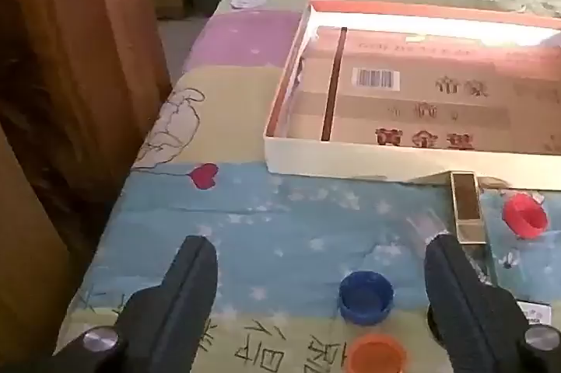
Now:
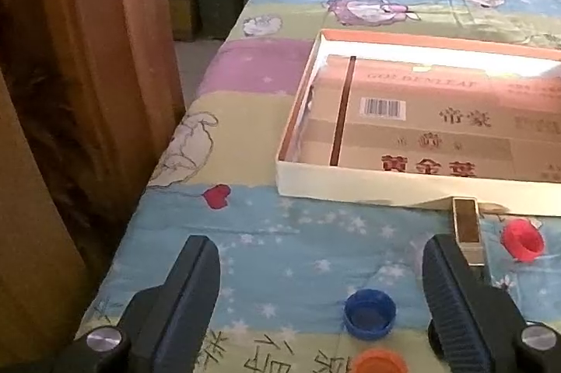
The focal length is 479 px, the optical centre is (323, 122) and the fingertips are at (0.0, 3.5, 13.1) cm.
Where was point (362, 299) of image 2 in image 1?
[357, 281]
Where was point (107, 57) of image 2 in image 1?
[84, 34]
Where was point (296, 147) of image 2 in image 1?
[285, 121]
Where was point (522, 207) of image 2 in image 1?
[523, 181]
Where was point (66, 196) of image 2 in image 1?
[43, 180]
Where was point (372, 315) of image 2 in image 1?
[368, 297]
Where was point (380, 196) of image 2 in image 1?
[375, 172]
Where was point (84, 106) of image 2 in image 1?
[60, 86]
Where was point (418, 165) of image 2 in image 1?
[414, 138]
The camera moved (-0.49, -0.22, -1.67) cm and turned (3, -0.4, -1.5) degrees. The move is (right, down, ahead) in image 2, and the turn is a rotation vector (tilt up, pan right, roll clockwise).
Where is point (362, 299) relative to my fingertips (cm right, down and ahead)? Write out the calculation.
Same point in image 1: (357, 281)
Lens distortion: too large to triangulate
Depth ≈ 26.9 cm
Right of the camera ≈ 2.3 cm
Down from the camera ≈ 10.5 cm
Offset = (right, down, depth) − fingertips = (2.3, 10.5, 26.9) − (0.0, 3.5, 13.1) = (2.3, 7.0, 13.8) cm
Is that point where the fingertips would close? no
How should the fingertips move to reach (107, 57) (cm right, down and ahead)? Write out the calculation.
Same point in image 1: (84, 34)
Lens distortion: too large to triangulate
Depth ≈ 31.4 cm
Right of the camera ≈ -15.3 cm
Down from the camera ≈ -4.6 cm
Offset = (right, down, depth) − fingertips = (-15.3, -4.6, 31.4) − (0.0, 3.5, 13.1) = (-15.3, -8.1, 18.3) cm
Is that point where the fingertips would close? no
